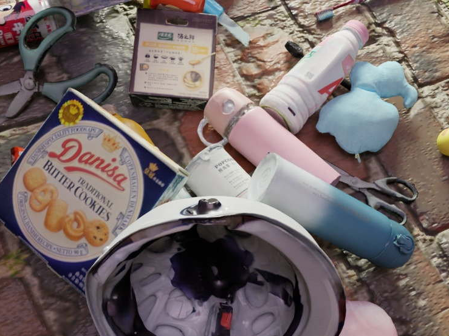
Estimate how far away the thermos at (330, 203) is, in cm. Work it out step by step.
Edges: (254, 171), (409, 258)
True size across the view ~ 21.6 cm
Apparent size = sqrt((409 - 254)**2 + (258 - 171)**2) = 178 px
Focal length ~ 560 px
Depth = focal length * true size / apparent size = 560 * 21.6 / 178 = 68.0 cm
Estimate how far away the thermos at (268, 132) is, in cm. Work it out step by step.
Edges: (217, 90), (335, 185)
True size across the view ~ 20.2 cm
Apparent size = sqrt((335 - 217)**2 + (185 - 90)**2) = 151 px
Depth = focal length * true size / apparent size = 560 * 20.2 / 151 = 74.9 cm
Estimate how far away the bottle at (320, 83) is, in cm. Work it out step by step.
Edges: (363, 23), (277, 120)
True size across the view ~ 18.3 cm
Apparent size = sqrt((363 - 277)**2 + (120 - 23)**2) = 130 px
Depth = focal length * true size / apparent size = 560 * 18.3 / 130 = 78.8 cm
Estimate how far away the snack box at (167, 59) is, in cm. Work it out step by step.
Edges: (173, 10), (173, 109)
True size across the view ~ 13.8 cm
Apparent size = 109 - 10 = 99 px
Depth = focal length * true size / apparent size = 560 * 13.8 / 99 = 78.1 cm
